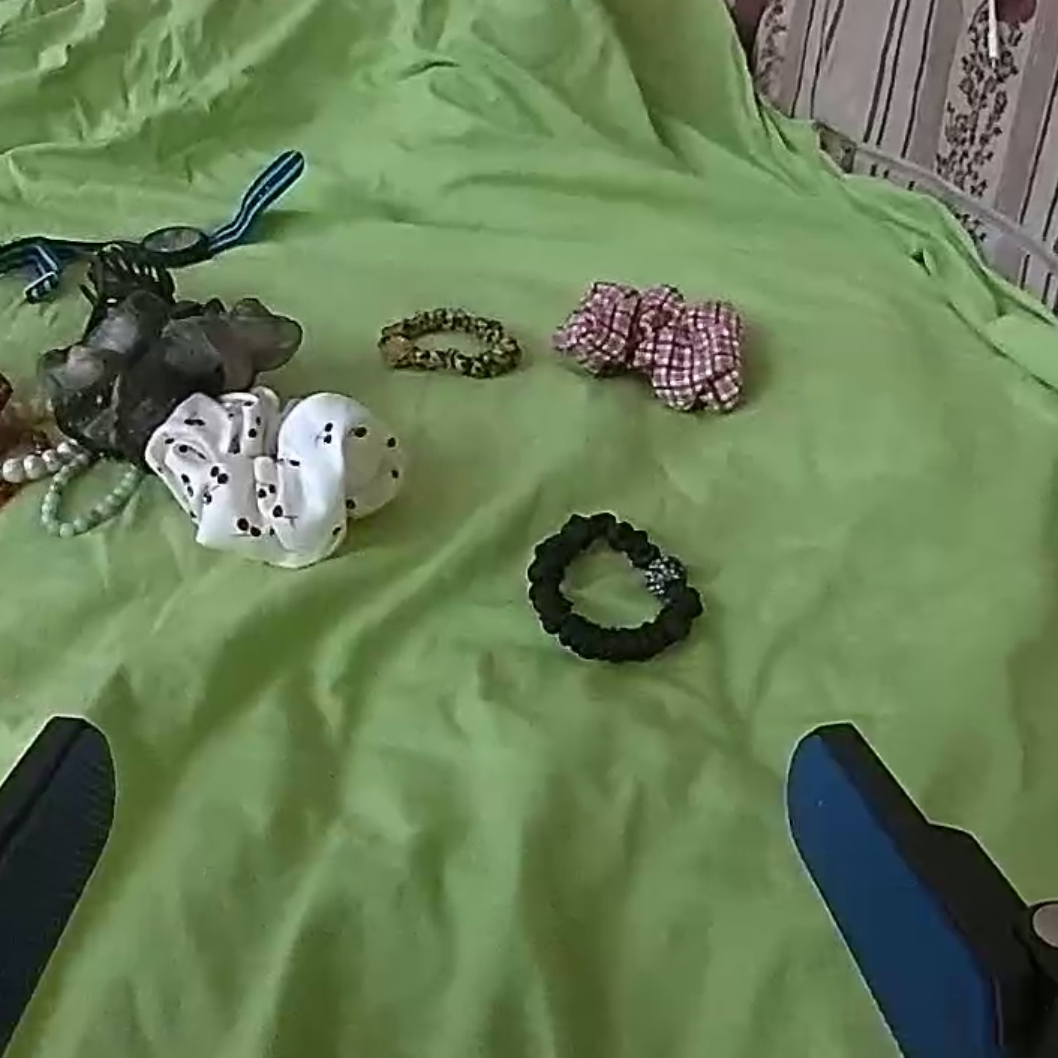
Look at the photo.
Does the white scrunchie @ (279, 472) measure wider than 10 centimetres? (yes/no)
no
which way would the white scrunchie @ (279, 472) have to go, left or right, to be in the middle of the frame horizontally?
right
